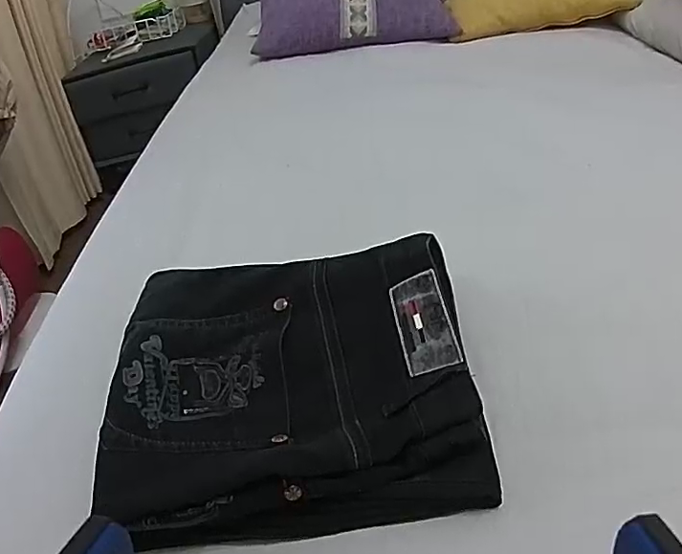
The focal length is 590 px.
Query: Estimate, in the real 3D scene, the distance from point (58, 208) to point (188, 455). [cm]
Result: 158.8 centimeters
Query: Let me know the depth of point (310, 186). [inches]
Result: 26.4 inches
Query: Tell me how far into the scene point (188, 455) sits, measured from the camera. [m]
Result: 0.358 meters
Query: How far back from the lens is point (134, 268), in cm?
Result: 59.1 centimeters
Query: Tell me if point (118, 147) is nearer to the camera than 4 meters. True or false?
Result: true
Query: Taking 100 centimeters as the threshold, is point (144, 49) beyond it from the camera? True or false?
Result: true
